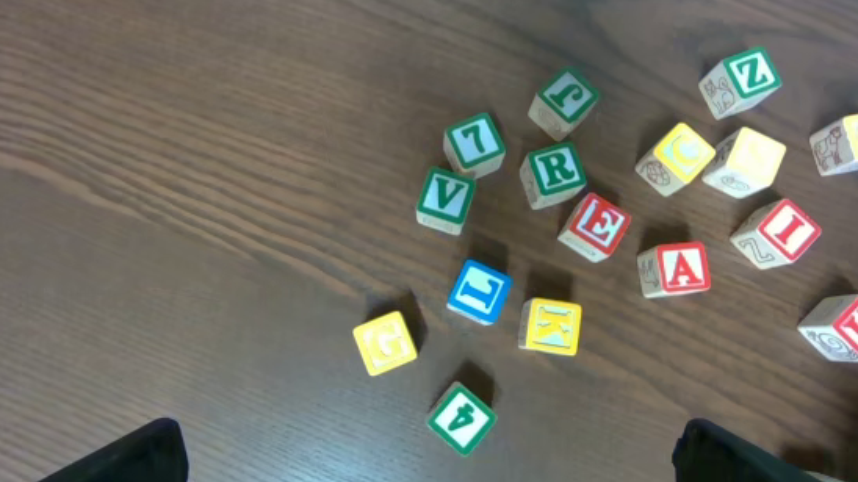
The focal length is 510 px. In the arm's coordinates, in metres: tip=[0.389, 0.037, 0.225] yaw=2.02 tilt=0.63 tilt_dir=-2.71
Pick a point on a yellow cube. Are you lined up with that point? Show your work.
Yellow cube: at (382, 337)
Spot straight below the gripper: (418, 387)
Error right in the picture ≈ -0.021 m
Error up in the picture ≈ 0.030 m
Picture right, in the arm's axes = (cos(yaw), sin(yaw)) = (cos(2.02), sin(2.02)) = (-0.434, 0.901)
Picture up, in the arm's axes = (-sin(yaw), cos(yaw)) = (-0.901, -0.434)
Move = error right · picture right + error up · picture up = -0.021 · (-0.434, 0.901) + 0.030 · (-0.901, -0.434) = (-0.018, -0.032) m
New position = tip + move = (0.389, 0.037) + (-0.018, -0.032) = (0.371, 0.005) m
Distance to move = √((-0.018)² + (-0.032)²) = 0.037 m
Lined up (within 0.02 m)? 0.037 ≥ 0.02, so no
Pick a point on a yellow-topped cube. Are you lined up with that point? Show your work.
Yellow-topped cube: at (675, 161)
Spot straight below the gripper: (418, 387)
Error right in the picture ≈ 0.156 m
Error up in the picture ≈ 0.140 m
Picture right, in the arm's axes = (cos(yaw), sin(yaw)) = (cos(2.02), sin(2.02)) = (-0.434, 0.901)
Picture up, in the arm's axes = (-sin(yaw), cos(yaw)) = (-0.901, -0.434)
Move = error right · picture right + error up · picture up = 0.156 · (-0.434, 0.901) + 0.140 · (-0.901, -0.434) = (-0.194, 0.080) m
New position = tip + move = (0.389, 0.037) + (-0.194, 0.080) = (0.195, 0.117) m
Distance to move = √((-0.194)² + 0.080²) = 0.210 m
Lined up (within 0.02 m)? 0.210 ≥ 0.02, so no
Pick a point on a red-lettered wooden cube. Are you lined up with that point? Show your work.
Red-lettered wooden cube: at (598, 223)
Spot straight below the gripper: (418, 387)
Error right in the picture ≈ 0.107 m
Error up in the picture ≈ 0.100 m
Picture right, in the arm's axes = (cos(yaw), sin(yaw)) = (cos(2.02), sin(2.02)) = (-0.434, 0.901)
Picture up, in the arm's axes = (-sin(yaw), cos(yaw)) = (-0.901, -0.434)
Move = error right · picture right + error up · picture up = 0.107 · (-0.434, 0.901) + 0.100 · (-0.901, -0.434) = (-0.137, 0.053) m
New position = tip + move = (0.389, 0.037) + (-0.137, 0.053) = (0.252, 0.090) m
Distance to move = √((-0.137)² + 0.053²) = 0.147 m
Lined up (within 0.02 m)? 0.147 ≥ 0.02, so no
